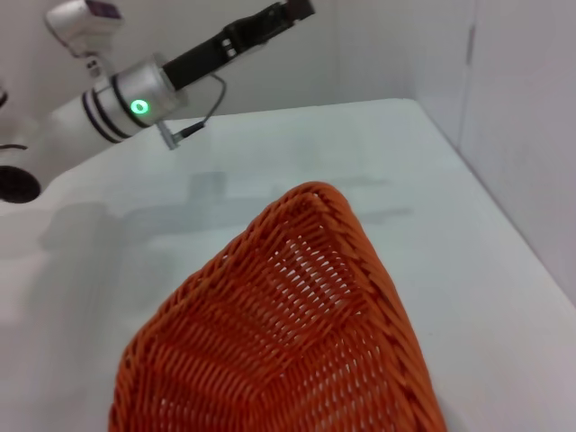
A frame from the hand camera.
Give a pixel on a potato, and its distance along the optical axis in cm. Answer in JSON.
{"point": null, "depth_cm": null}

Give the pixel coordinates of the table. Answer in JSON.
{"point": [298, 154]}

